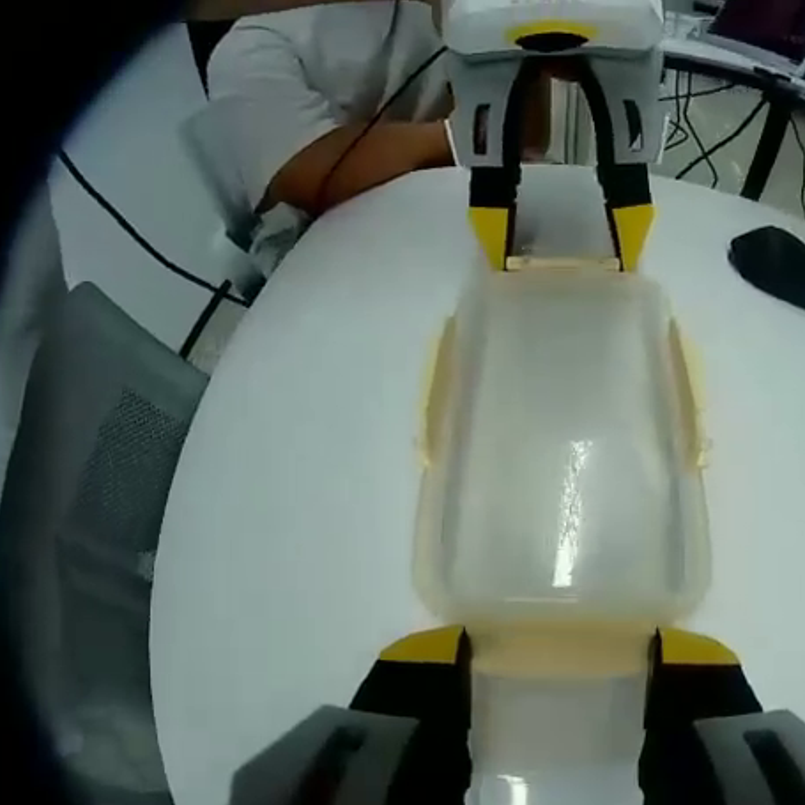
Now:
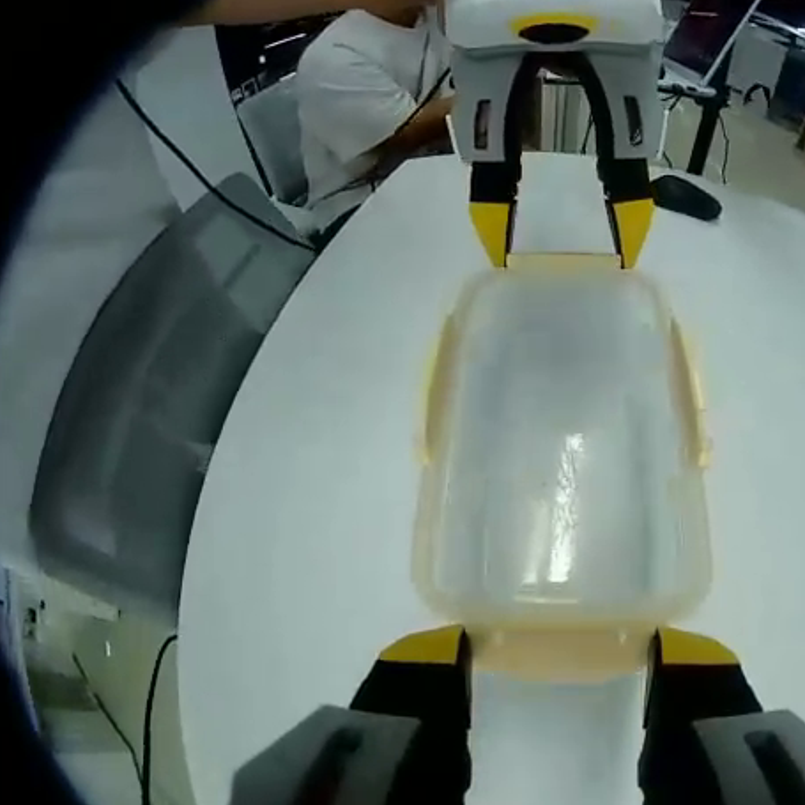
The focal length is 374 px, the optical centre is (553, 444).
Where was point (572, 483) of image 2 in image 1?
moved
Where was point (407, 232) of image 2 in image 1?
[307, 363]
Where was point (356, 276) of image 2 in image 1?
[235, 468]
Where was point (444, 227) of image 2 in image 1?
[363, 354]
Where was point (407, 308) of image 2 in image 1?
[304, 582]
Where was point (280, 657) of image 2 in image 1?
out of view
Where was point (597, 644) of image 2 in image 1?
moved
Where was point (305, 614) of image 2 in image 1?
out of view
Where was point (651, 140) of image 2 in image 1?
moved
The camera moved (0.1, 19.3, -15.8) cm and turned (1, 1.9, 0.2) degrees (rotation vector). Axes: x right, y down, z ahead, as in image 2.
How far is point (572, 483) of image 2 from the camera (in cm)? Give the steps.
In image 1: it moved, so can't triangulate
Estimated depth ≈ 19.0 cm
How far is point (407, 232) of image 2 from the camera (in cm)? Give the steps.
In image 1: (307, 363)
Lens distortion: too large to triangulate
Estimated depth ≈ 35.1 cm
